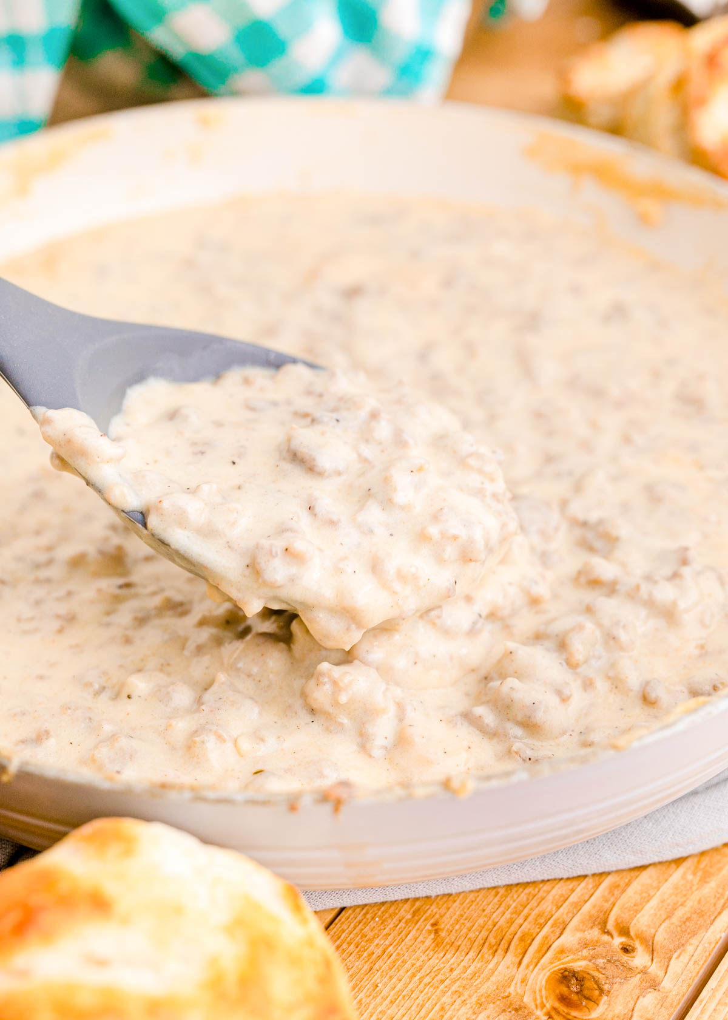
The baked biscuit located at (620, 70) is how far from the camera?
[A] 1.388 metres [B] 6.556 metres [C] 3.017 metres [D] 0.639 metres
D
